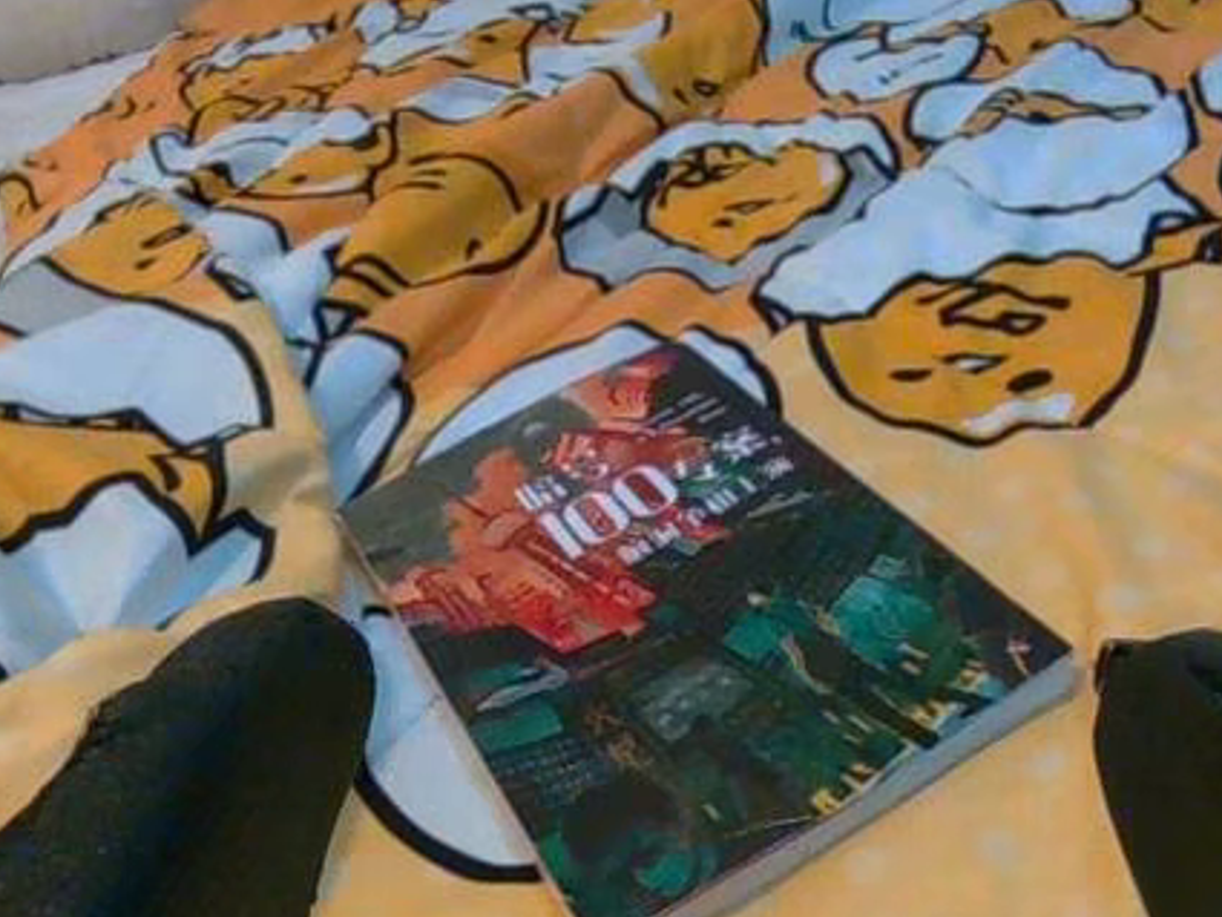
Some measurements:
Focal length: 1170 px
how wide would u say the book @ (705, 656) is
14.0 centimeters.
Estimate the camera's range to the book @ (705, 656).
32.0 centimeters.
